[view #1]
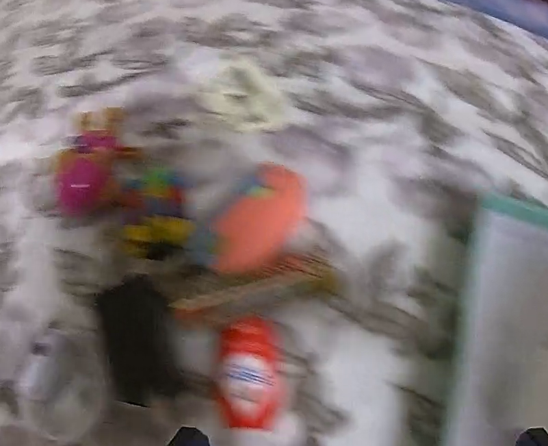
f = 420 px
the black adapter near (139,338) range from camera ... 0.169 m
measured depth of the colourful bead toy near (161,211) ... 0.206 m
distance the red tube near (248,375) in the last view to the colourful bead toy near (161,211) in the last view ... 0.091 m
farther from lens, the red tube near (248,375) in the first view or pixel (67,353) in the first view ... pixel (67,353) in the first view
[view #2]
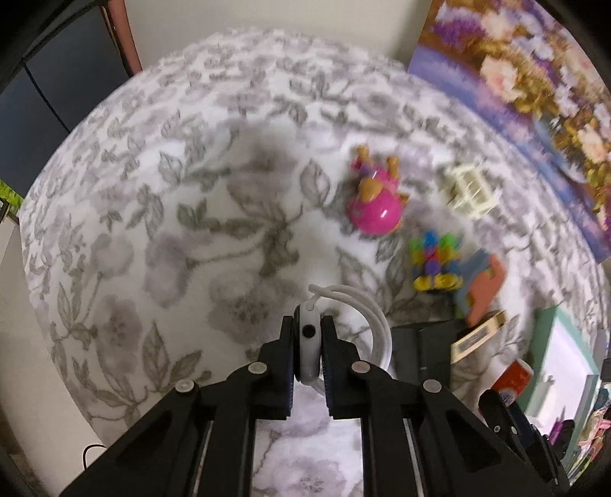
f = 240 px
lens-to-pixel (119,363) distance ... 0.141 m
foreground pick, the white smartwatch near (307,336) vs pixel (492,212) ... the white smartwatch near (307,336)
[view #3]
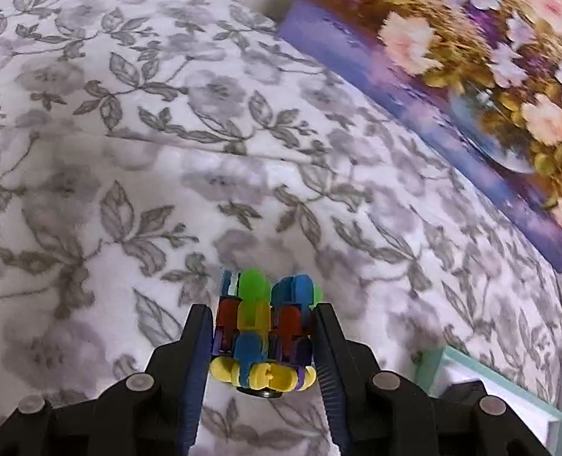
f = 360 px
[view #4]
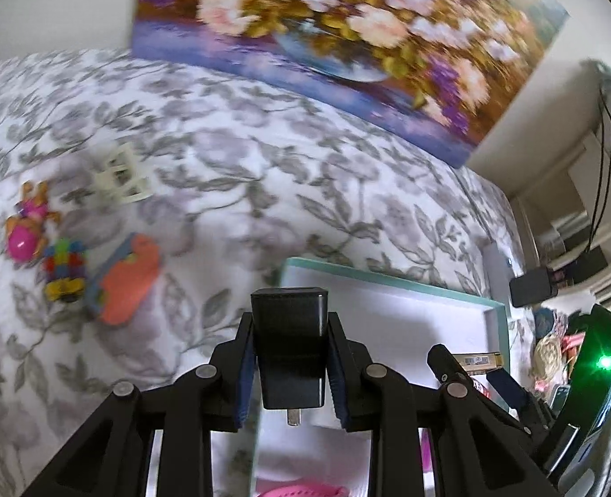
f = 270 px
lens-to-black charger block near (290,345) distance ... 0.101 m
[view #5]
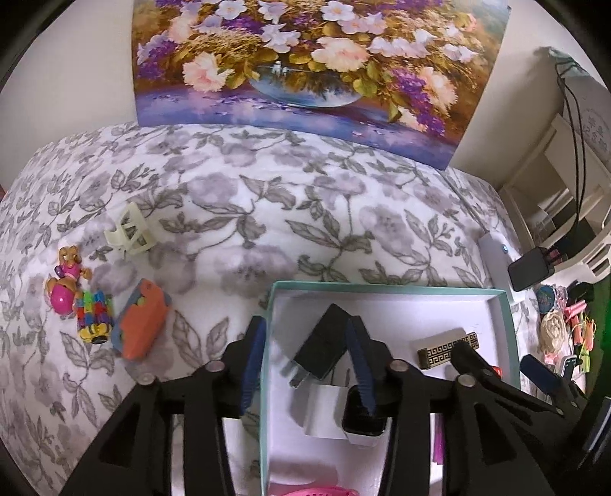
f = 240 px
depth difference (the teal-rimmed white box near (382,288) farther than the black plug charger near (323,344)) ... 0.045 m
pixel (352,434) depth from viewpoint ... 0.125 m
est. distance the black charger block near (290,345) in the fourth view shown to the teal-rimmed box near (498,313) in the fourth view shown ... 0.319 m
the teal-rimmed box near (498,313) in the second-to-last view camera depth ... 0.282 m
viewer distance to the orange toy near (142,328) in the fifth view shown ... 0.155 m
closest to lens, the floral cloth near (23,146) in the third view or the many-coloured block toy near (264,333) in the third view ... the many-coloured block toy
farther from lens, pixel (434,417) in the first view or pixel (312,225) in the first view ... pixel (312,225) in the first view
